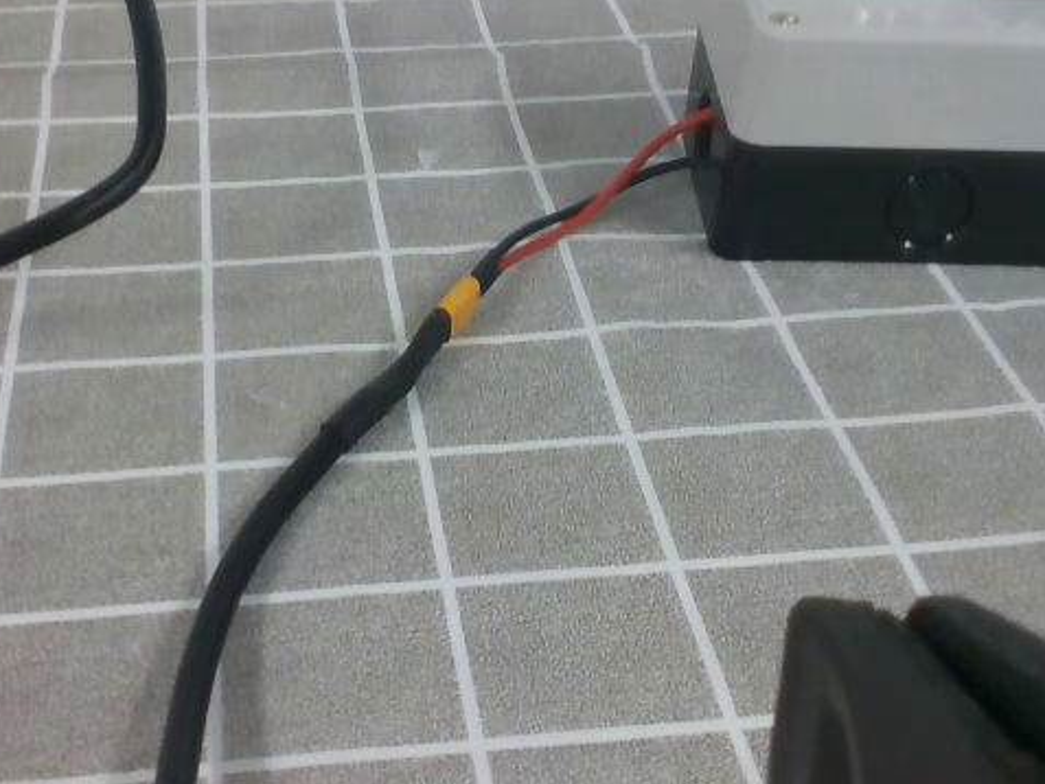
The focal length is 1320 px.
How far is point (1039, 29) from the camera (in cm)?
31.7
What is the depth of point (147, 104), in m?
0.33
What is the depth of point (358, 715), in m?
0.26
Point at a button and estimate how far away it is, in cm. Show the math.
Location: (927, 213)
Endpoints: (888, 209), (971, 209)
Size in the image = 971 − 888 = 83 px
Actual size ≈ 2.1 cm
Depth = focal length × actual size / size in the image = 1320 × 2.1 / 83 = 33.4 cm
